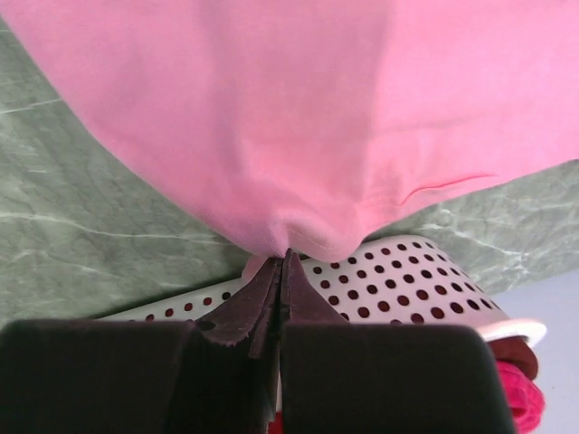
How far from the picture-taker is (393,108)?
0.506ft

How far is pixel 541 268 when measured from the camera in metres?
0.39

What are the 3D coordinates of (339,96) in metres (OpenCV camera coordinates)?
(0.017, -0.048, 0.144)

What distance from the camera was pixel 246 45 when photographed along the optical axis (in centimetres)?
12.0

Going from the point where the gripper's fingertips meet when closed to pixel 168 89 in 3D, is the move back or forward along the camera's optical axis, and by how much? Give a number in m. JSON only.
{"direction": "back", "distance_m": 0.025}

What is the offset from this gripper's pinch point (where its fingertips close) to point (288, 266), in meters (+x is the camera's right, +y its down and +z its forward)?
(0.002, -0.001, -0.026)

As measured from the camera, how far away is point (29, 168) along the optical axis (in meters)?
0.13

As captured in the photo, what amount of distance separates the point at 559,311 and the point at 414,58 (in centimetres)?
44.4

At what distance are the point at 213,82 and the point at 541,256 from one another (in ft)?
1.25

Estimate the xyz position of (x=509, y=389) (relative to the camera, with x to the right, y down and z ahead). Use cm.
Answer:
(10.9, 8.9, 18.0)

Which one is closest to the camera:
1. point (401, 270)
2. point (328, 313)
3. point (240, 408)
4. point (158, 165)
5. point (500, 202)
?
point (240, 408)

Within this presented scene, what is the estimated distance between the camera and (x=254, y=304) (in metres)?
0.09

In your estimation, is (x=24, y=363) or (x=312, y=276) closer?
(x=24, y=363)

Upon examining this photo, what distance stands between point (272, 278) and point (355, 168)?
88 millimetres

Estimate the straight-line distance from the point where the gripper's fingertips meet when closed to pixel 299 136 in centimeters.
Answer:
5.3

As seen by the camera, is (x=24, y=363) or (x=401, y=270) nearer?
(x=24, y=363)

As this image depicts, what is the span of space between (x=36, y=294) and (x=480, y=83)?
24.4 centimetres

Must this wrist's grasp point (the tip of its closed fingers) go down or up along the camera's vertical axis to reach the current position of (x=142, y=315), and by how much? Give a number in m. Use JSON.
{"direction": "down", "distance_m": 0.040}

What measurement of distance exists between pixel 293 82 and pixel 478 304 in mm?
152

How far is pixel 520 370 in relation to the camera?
0.20m

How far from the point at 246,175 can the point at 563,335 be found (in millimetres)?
457

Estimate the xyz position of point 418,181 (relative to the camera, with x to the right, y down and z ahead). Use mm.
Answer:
(69, -19, 201)

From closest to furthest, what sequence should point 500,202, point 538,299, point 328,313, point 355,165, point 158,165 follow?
point 328,313
point 158,165
point 355,165
point 500,202
point 538,299

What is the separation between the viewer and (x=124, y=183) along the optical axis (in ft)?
0.49

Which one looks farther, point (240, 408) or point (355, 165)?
point (355, 165)

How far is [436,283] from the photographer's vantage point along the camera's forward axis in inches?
7.89

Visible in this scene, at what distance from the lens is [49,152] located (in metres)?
0.13
